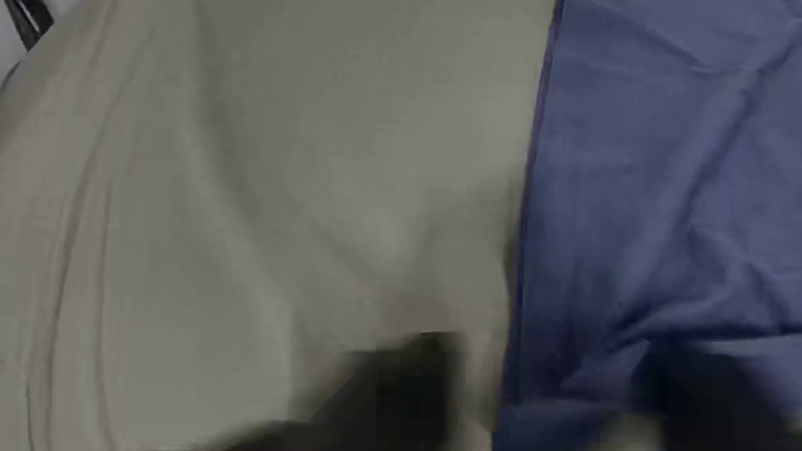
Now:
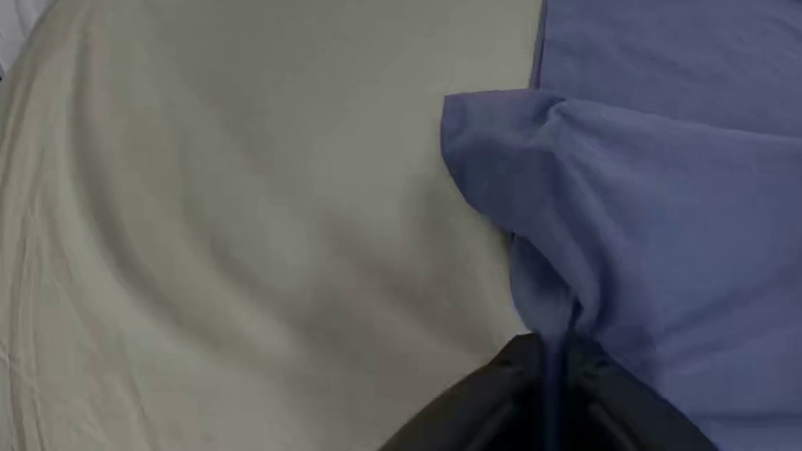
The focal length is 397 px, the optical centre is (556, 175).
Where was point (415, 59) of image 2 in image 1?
out of view
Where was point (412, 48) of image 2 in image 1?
out of view
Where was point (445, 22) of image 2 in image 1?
out of view
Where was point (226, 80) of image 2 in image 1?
out of view
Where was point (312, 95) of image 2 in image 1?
out of view
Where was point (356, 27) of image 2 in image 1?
out of view
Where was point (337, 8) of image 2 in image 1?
out of view
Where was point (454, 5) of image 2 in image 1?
out of view
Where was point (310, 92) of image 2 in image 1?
out of view
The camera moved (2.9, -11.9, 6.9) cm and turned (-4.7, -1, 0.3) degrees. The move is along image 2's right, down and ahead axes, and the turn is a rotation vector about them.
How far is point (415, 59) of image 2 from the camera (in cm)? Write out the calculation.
Match in image 1: out of view, so can't triangulate
Depth by eye ≈ 18.1 cm
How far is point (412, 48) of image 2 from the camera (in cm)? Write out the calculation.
Match in image 1: out of view, so can't triangulate
Depth by eye ≈ 18.5 cm
